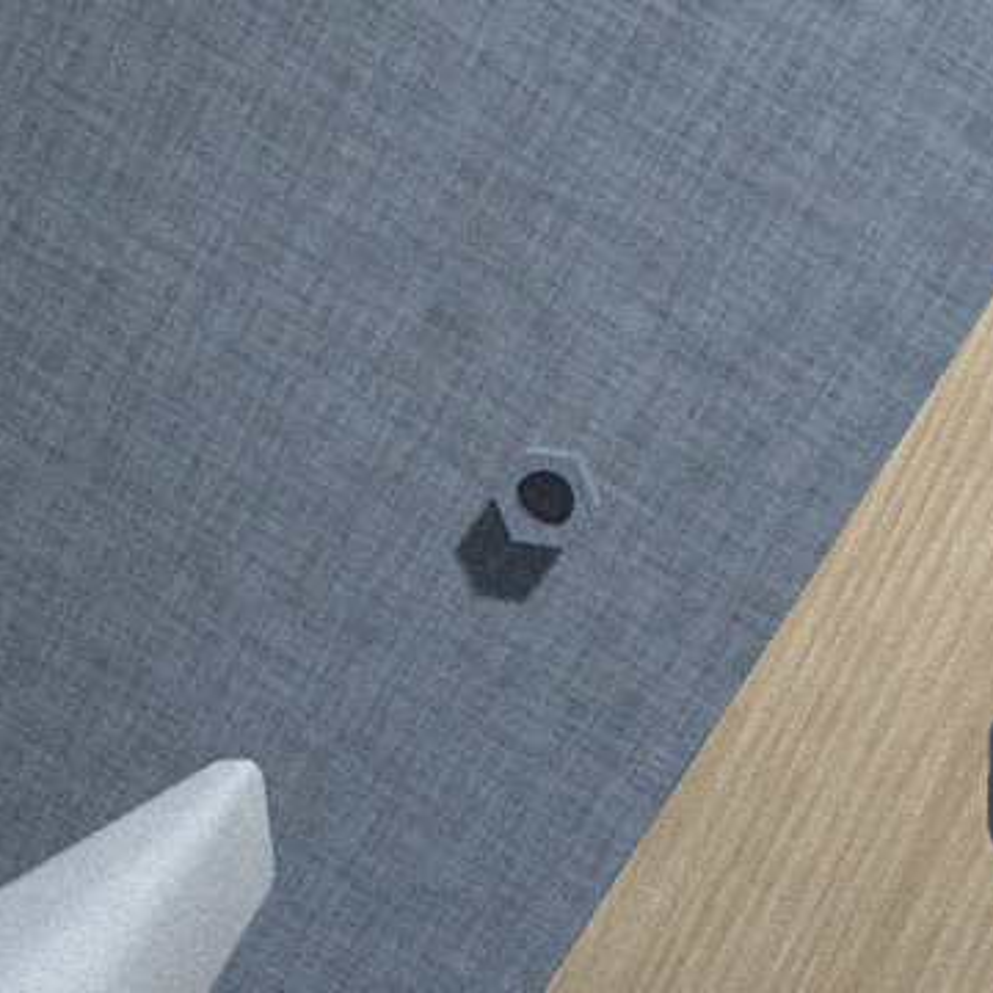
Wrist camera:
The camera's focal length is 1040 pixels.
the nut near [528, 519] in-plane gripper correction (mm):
left 19; up 11
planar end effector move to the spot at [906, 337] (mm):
right 61; up 49
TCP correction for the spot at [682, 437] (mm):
right 14; up 28
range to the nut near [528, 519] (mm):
222
